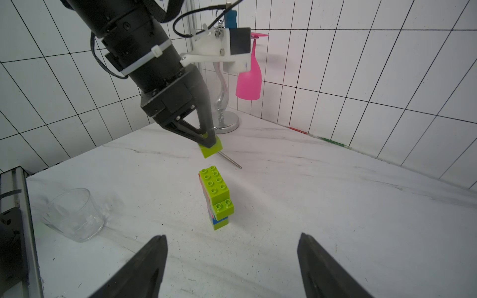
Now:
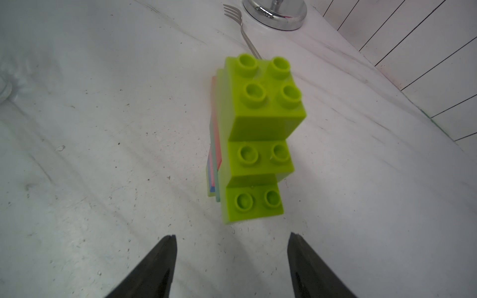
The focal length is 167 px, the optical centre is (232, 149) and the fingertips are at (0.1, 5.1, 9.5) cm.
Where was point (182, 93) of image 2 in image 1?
[185, 187]
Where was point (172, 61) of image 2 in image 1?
[176, 174]
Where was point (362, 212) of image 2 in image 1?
[299, 205]
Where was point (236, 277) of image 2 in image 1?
[240, 262]
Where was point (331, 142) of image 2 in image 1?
[272, 177]
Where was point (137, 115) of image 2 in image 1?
[167, 207]
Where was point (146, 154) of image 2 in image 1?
[177, 223]
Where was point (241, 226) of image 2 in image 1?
[236, 238]
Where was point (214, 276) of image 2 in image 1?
[228, 266]
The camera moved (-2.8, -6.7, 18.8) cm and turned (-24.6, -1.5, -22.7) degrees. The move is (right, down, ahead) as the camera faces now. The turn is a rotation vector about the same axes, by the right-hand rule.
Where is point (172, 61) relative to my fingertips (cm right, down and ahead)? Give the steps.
Match in image 1: (176, 174)
Lens distortion: small, but non-square pixels can throw off triangulation
Depth by eye: about 25.1 cm
Right of the camera: about -9.0 cm
Down from the camera: about -12.2 cm
Offset = (right, down, depth) - fingertips = (-9.0, -12.2, 25.1) - (0.1, 5.1, 9.5) = (-9.1, -17.3, 15.6) cm
If I closed now, would that point be between the fingertips? no
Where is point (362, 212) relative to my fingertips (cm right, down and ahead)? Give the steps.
Match in image 1: (299, 205)
Lens distortion: small
With the camera's turn undone = (299, 205) rotated by (24.6, 1.5, 22.7) degrees = (287, 154)
Shift in x = 287 - 362 = -75 px
Pixels from centre = 287 - 232 = 55 px
Depth = (focal length * move right - pixels from centre * move ahead) / shift = (167 * (-2.8) - 55 * 18.8) / (-75) = (-467.6 - 1034) / (-75) = -1501.6 / (-75) = 20.0 cm
Right of the camera: about 15.7 cm
Down from the camera: about 7.1 cm
Offset = (right, down, depth) - fingertips = (15.7, 7.1, 20.0) - (0.1, 5.1, 9.5) = (15.6, 2.0, 10.5) cm
If I closed now, would that point be between the fingertips? no
